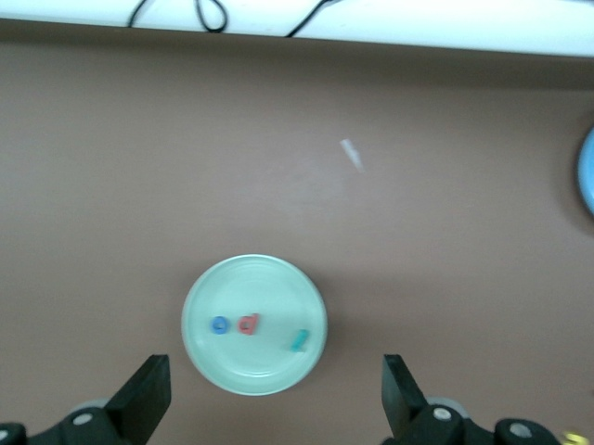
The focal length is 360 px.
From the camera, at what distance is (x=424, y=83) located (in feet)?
1.688

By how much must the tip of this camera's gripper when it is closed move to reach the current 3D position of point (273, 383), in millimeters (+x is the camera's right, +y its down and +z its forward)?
(-27, 160, 342)

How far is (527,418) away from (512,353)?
96mm

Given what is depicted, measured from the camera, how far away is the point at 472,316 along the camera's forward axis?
20.26 inches

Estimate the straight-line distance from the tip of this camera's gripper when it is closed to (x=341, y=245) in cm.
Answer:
36.4

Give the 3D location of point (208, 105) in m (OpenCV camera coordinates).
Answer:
(-0.133, -0.177, 0.523)

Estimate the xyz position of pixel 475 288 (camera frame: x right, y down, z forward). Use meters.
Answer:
(0.253, 0.090, 0.514)

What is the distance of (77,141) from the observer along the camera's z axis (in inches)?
20.78

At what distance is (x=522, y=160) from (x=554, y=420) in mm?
376

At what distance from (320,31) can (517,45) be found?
0.281 metres

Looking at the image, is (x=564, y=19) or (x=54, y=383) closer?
(x=564, y=19)

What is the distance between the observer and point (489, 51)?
50.8 centimetres

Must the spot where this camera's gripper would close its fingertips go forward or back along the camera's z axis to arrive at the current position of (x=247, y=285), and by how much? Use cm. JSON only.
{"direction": "forward", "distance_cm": 35.6}

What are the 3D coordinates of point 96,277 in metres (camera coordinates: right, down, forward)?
(-0.302, 0.076, 0.529)

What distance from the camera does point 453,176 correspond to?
514mm

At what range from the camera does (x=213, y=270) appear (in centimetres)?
50.3

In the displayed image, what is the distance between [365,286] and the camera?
1.703 ft

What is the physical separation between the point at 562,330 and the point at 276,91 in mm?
538

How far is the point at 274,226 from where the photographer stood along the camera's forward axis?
0.522 meters

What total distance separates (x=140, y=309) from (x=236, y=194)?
221mm

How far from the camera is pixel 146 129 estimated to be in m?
0.525

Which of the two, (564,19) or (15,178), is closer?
(564,19)

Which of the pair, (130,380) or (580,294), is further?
(580,294)

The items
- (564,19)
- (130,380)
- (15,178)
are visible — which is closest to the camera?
(130,380)

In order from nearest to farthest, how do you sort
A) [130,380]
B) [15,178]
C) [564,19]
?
[130,380] → [564,19] → [15,178]

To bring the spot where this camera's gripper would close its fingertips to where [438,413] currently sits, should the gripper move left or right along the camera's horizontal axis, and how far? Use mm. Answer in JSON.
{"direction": "right", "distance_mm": 51}

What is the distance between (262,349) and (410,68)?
460 mm
